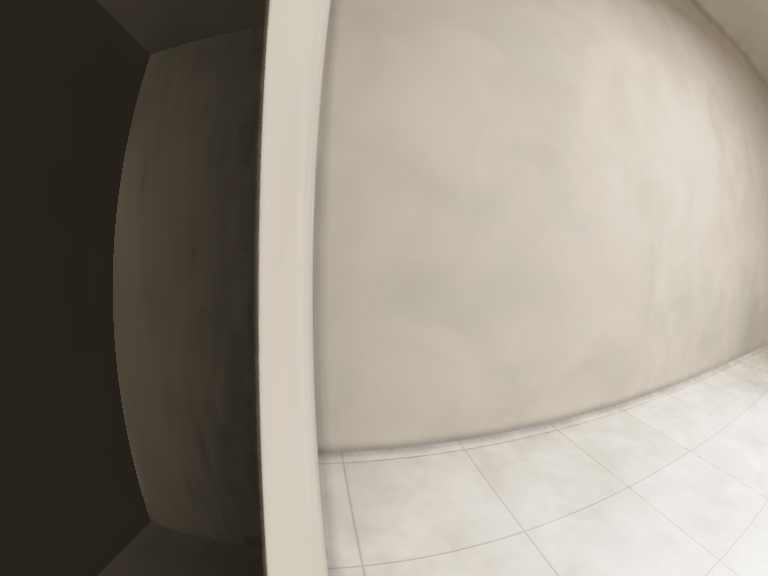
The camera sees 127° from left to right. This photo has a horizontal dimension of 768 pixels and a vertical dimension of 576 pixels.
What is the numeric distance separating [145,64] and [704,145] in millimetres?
2375

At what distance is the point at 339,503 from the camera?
81.6 centimetres

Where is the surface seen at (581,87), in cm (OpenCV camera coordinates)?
(77.3, -78.5, 103.9)

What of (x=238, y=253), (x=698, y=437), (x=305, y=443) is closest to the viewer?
(x=305, y=443)

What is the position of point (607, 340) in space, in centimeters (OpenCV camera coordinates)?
(94.2, 22.1, 123.5)

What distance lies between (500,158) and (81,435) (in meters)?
1.15

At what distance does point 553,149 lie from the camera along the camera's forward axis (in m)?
1.05

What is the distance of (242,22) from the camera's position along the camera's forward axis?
0.780ft

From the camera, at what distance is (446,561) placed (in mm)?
614

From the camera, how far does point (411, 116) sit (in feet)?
3.09

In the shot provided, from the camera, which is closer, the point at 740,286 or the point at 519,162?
the point at 519,162

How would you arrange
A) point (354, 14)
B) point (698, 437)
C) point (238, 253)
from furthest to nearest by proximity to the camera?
point (698, 437)
point (354, 14)
point (238, 253)

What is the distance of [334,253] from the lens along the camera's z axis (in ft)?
3.16

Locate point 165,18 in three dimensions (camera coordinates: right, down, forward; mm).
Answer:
(-107, -131, 108)

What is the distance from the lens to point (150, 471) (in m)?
0.12

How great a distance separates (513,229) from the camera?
3.486 ft

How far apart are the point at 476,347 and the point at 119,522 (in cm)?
110.1

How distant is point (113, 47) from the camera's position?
0.254 ft

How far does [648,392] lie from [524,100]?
1.54 m

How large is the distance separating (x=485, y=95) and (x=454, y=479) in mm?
1220

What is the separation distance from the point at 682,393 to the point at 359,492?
1.76m

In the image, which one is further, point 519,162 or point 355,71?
point 519,162

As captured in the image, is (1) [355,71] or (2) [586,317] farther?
(2) [586,317]
